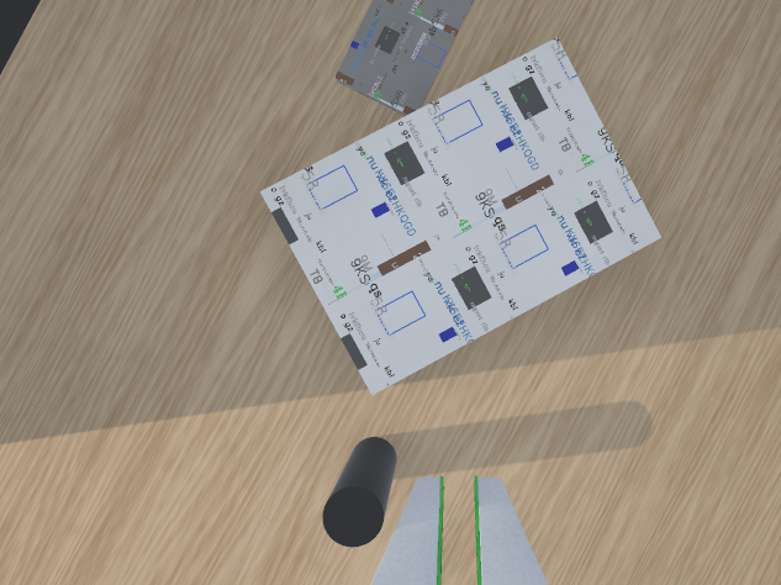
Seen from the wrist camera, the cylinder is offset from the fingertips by 4.5 cm left.
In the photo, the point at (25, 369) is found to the left of the gripper.
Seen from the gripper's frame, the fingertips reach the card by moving 3.4 cm left, 8.5 cm up and 24.6 cm forward.
